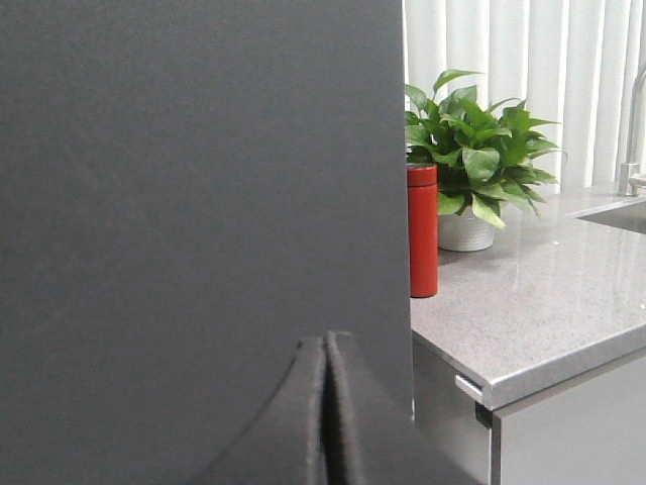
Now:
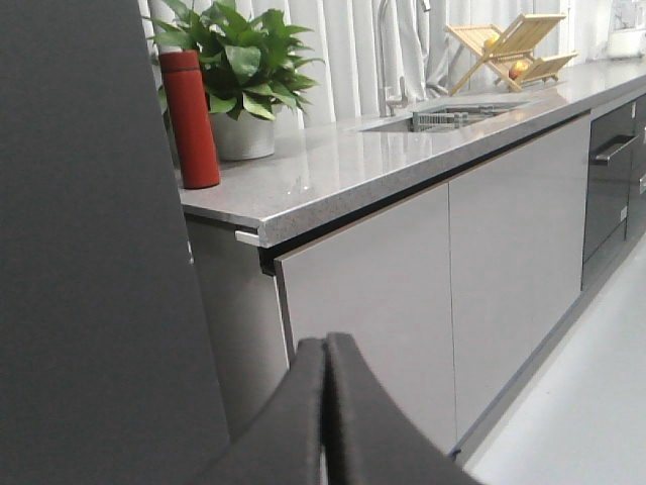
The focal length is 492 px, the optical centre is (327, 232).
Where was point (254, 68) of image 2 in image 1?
[490, 172]
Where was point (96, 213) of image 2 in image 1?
hidden
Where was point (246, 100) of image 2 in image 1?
[476, 203]
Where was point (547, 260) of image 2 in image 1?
out of view
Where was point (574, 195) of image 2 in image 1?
out of view
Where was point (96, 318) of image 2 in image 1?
out of view
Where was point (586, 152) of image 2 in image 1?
out of view
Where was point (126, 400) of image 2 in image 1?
out of view
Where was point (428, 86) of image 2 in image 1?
out of view
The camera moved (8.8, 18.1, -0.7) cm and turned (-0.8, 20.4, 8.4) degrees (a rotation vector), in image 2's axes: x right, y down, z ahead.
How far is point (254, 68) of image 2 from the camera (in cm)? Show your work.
Match in image 1: (490, 172)
Lens distortion: small
Corrected for the turn = (490, 172) rotated by (0.8, -20.4, -8.4) degrees = (300, 158)
Disparity in y = 158 − 68 = 90 px
Pixels from centre = 158 − 232 = -74 px
Depth = (focal length × move down − pixels from centre × move ahead) / disparity = (492 × 18.1 − (-74) × (-0.7)) / 90 = (8905.2 − 51.8) / 90 = 8853.4 / 90 = 98.4 cm
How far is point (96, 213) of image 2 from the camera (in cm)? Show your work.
Match in image 1: hidden, so can't triangulate
Depth by eye ≈ 49.0 cm
